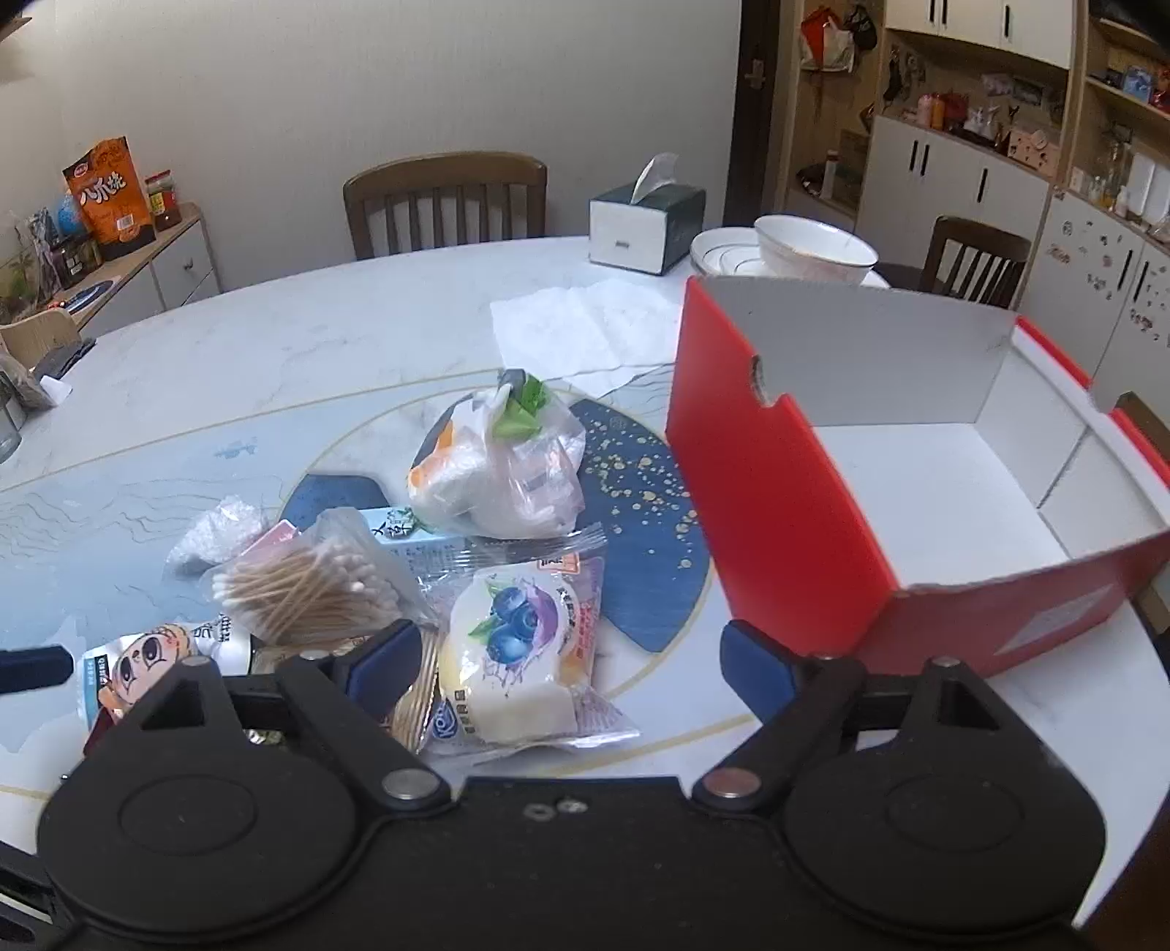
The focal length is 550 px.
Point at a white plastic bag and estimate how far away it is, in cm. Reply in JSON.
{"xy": [493, 470], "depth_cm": 22.6}
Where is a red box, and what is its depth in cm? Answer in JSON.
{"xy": [907, 480], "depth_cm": 31.1}
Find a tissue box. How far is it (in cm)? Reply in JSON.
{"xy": [648, 235], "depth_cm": 49.9}
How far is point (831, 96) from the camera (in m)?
2.050
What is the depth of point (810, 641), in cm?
16.9
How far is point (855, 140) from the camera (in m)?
1.982
